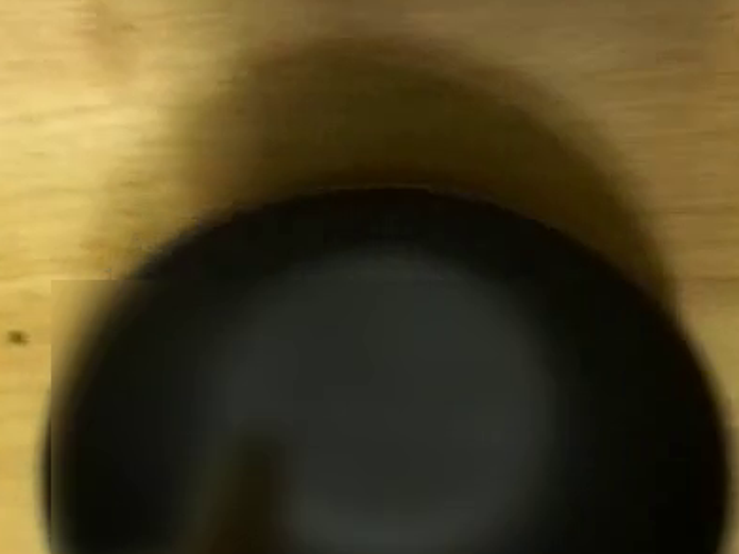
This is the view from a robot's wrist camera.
Prompt: Let me check the distance from the black bowl at x=394, y=388 to the point at x=138, y=405. Measure in cm.
Response: about 6.6 centimetres

Prompt: is the point at x=441, y=208 further away than 10 centimetres from cam
(Y/N)
Response: Y

Prompt: Between the point at x=441, y=208 and the point at x=488, y=146, what's the distance (cm)?
Response: about 3.9 centimetres

